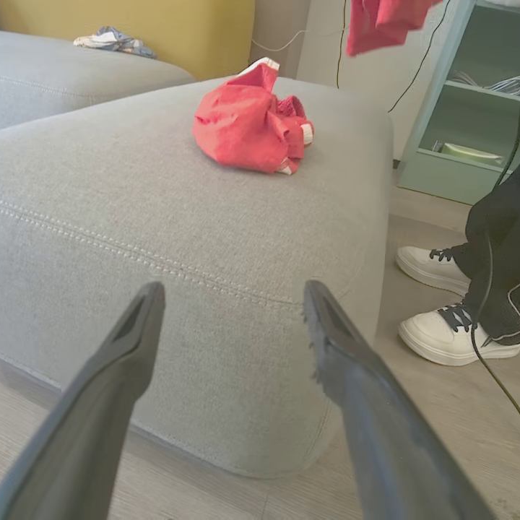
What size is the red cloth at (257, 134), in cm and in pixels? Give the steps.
True size ~ 12.7 cm
Edges: (224, 83), (280, 171)
Size in the image = sqrt((280 - 224)**2 + (171 - 83)**2) = 104 px
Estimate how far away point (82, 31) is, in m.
1.172
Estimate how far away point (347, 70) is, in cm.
146.9
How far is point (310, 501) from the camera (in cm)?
46.3
